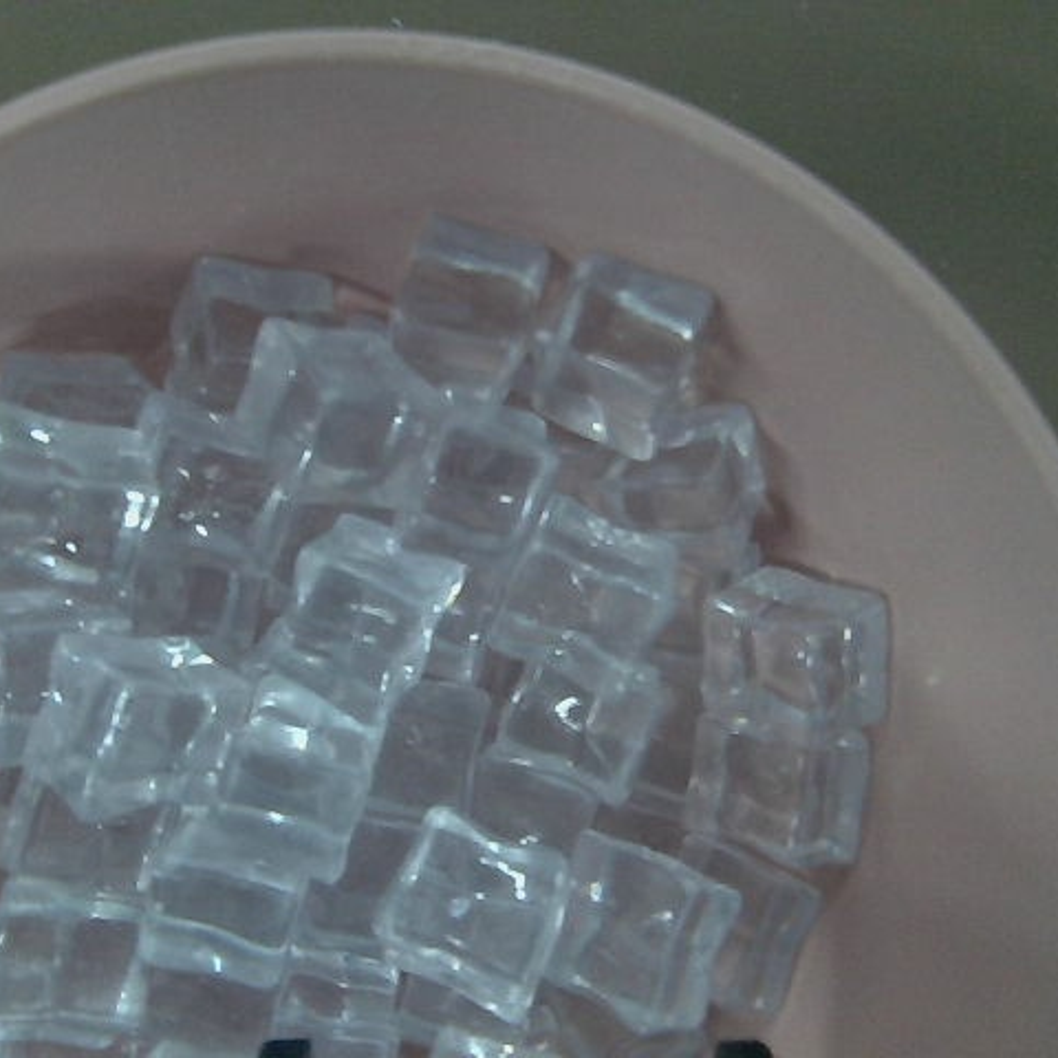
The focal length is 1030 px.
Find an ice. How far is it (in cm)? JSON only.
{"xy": [646, 924], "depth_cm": 16.3}
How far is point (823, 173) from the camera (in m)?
0.215
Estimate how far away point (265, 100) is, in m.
0.131
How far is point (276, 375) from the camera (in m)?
0.157
